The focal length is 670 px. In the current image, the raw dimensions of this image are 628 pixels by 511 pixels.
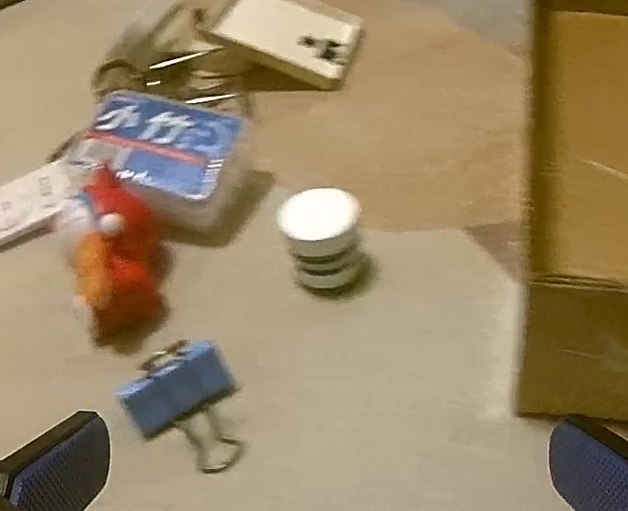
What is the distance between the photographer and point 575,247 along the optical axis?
10.70 inches

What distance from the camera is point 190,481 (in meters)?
0.223

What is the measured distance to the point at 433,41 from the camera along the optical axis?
1.401 ft

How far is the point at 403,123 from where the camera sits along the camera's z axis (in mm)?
361

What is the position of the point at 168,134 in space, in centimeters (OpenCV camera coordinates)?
(-6.9, -5.7, 31.5)

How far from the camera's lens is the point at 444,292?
0.883ft

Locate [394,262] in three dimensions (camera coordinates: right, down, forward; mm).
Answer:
(34, 3, 285)

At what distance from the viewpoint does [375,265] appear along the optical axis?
11.24 inches

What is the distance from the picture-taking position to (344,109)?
0.381 metres

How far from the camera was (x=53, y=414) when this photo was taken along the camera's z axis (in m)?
0.252

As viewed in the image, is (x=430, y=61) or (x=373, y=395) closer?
(x=373, y=395)

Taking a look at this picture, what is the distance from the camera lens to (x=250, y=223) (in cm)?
31.8

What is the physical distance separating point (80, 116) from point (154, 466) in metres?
0.277

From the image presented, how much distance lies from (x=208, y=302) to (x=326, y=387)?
0.070 m

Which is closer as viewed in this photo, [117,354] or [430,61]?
[117,354]

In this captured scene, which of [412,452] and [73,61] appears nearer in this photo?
[412,452]

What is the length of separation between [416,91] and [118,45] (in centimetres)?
18.9

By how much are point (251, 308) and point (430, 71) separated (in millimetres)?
203

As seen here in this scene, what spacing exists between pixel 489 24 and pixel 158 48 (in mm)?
221

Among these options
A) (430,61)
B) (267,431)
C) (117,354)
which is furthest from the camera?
(430,61)

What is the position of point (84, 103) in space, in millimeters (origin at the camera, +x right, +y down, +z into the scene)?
(-156, -103, 438)

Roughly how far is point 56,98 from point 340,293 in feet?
0.955

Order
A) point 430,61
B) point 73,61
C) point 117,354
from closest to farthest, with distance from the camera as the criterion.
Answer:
point 117,354
point 430,61
point 73,61
